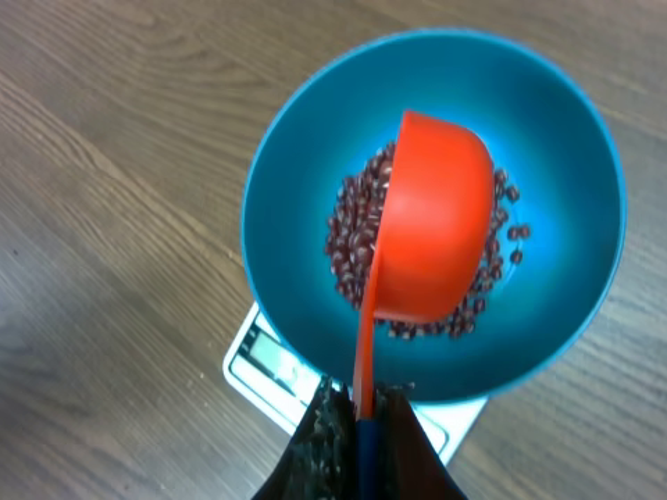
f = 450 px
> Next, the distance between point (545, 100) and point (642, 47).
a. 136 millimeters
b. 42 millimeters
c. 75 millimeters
a. 136 millimeters
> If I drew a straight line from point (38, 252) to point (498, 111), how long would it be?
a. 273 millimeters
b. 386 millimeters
b. 386 millimeters
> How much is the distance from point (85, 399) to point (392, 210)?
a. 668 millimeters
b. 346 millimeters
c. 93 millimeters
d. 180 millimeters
b. 346 millimeters
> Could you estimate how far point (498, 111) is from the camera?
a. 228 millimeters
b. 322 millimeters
a. 228 millimeters
